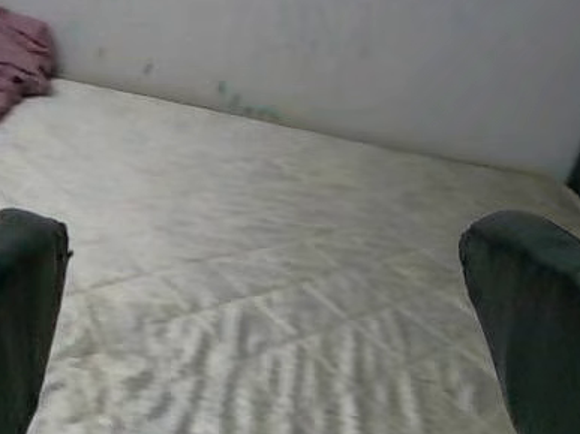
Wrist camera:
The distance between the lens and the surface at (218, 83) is 54.4 inches.
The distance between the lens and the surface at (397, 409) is 27.2 inches.
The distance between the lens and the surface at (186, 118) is 51.3 inches.
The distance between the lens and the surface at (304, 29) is 52.1 inches.
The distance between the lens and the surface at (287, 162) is 47.9 inches.
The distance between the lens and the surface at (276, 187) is 43.4 inches.
